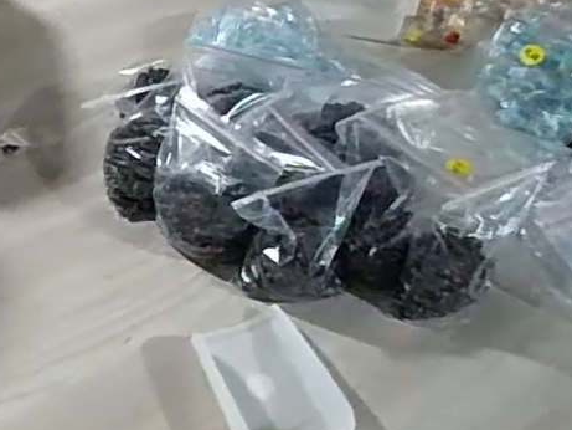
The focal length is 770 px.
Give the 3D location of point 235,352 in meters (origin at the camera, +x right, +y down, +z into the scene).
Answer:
(-0.054, 0.141, 0.800)

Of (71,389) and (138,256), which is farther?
(138,256)

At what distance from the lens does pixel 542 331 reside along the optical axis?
85.4 centimetres

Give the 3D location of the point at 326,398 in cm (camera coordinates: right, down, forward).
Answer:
(3.7, 17.5, 75.5)

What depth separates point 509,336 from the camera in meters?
0.845

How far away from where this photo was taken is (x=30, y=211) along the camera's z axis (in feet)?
2.960

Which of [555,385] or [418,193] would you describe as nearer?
[555,385]

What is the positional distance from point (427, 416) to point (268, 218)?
0.255 metres

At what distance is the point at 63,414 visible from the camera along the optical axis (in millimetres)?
741

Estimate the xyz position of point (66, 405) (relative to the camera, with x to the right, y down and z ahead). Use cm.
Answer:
(-21.6, 18.7, 74.6)

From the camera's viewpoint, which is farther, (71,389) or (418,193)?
(418,193)

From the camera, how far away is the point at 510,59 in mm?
1050

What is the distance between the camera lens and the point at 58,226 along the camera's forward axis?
886mm

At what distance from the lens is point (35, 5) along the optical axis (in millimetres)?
1193

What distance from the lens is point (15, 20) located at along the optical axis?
1096 millimetres

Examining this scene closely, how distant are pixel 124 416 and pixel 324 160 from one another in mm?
325

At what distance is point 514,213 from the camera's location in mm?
823

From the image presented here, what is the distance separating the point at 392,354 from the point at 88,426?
0.333m

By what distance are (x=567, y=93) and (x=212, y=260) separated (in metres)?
0.516

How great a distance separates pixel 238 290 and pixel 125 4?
0.605m

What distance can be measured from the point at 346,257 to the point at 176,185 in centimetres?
20.2
